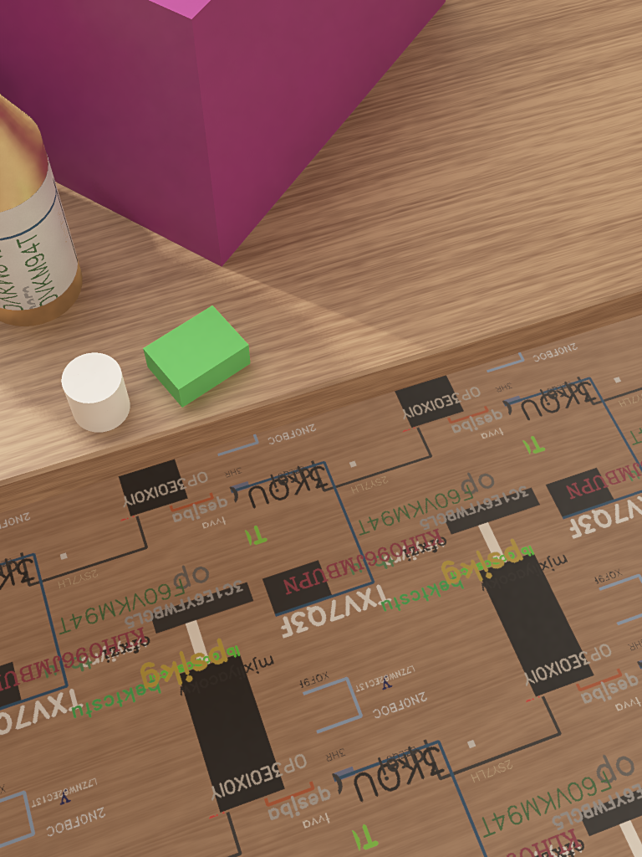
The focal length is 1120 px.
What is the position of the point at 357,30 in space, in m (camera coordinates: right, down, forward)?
(0.021, -0.226, 0.638)

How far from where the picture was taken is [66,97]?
0.58 metres

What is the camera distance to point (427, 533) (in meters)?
1.40

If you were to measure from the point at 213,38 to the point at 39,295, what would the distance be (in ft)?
0.55

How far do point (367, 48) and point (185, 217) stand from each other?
0.16 m

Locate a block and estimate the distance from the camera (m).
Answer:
(197, 356), 0.577 m

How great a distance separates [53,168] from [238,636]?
0.80 m

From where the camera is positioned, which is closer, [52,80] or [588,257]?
[52,80]

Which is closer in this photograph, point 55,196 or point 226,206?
point 55,196

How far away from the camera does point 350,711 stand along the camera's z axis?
1291 mm

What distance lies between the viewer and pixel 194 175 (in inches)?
22.56

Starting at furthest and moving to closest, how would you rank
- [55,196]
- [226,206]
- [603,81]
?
[603,81] → [226,206] → [55,196]

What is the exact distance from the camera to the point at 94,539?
139.9 centimetres

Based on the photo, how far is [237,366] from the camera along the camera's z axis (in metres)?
0.59

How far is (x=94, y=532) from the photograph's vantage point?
4.606 feet

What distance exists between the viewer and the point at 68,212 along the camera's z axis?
0.65 m

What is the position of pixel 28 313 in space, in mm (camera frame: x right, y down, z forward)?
(-156, -61, 598)

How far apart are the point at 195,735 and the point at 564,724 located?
1.388 ft
